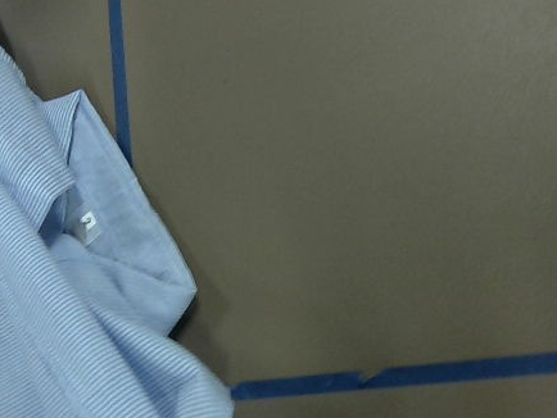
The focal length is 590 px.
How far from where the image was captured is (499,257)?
0.303 meters

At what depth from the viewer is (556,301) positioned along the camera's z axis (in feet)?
0.961

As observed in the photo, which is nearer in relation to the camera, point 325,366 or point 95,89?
point 325,366

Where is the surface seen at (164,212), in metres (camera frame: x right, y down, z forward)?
(-0.070, 0.002, 0.362)

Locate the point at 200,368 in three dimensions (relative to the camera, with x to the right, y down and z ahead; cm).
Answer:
(-4.0, 8.3, 30.8)

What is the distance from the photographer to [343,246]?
0.327 meters

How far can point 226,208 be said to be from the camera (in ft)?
1.150

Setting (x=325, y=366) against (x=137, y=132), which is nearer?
(x=325, y=366)

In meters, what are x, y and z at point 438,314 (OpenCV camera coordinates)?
(0.081, 0.054, 0.306)

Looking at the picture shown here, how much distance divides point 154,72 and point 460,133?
0.195m

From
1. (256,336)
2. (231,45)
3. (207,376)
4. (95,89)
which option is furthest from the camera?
(95,89)

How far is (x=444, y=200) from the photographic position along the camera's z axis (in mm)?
316

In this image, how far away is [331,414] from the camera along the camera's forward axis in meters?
0.312

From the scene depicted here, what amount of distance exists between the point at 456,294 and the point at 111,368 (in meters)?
0.182

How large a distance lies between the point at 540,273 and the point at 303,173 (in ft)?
0.434

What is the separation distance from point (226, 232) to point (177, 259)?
33 mm

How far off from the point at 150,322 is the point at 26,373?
0.302ft

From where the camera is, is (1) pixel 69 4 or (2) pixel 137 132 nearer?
(2) pixel 137 132

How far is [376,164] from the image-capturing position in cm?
33.0

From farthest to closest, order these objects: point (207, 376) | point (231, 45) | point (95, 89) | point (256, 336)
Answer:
point (95, 89), point (231, 45), point (256, 336), point (207, 376)

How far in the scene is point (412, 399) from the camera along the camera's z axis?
302 millimetres

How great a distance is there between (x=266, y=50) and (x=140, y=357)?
195 mm

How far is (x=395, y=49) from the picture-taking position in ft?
1.116
